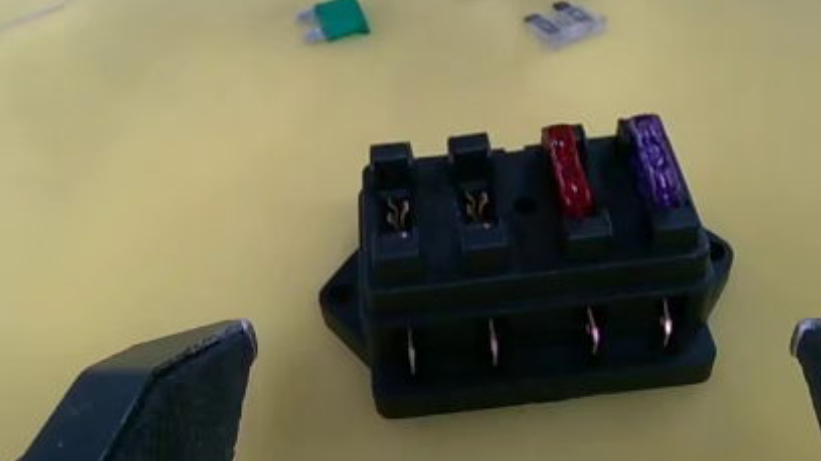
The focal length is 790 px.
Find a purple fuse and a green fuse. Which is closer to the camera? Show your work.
Purple fuse: pixel (654, 164), depth ≈ 13.5 cm
Green fuse: pixel (337, 19), depth ≈ 22.0 cm
Compare the depths: 13.5 < 22.0
Closer to the camera: purple fuse
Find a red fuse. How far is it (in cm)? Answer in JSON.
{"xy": [560, 135], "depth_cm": 14.1}
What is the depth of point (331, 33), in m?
0.218
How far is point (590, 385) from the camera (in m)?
0.143
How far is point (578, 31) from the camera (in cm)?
21.7
